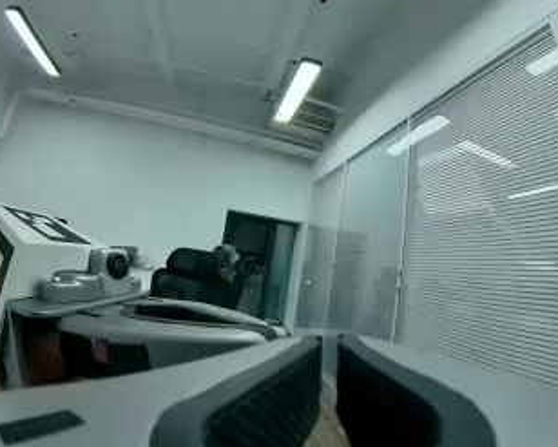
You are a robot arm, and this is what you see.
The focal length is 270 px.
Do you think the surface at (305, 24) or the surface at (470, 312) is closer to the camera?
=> The surface at (470, 312).
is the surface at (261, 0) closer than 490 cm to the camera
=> yep
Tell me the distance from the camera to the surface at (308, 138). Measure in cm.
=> Somewhere near 431 cm.
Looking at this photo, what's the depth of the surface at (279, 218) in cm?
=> 448 cm or so.
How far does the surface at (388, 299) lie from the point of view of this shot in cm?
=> Somewhere near 191 cm.
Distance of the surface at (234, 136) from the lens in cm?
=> I'd estimate 418 cm.
